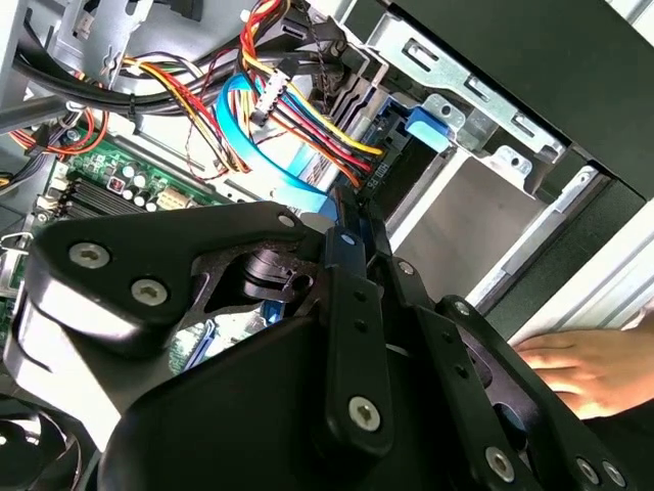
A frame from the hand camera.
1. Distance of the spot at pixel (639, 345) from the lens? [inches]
15.1 in.
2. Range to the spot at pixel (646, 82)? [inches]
5.3 in.
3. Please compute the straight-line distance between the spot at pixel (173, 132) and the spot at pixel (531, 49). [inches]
9.6 in.
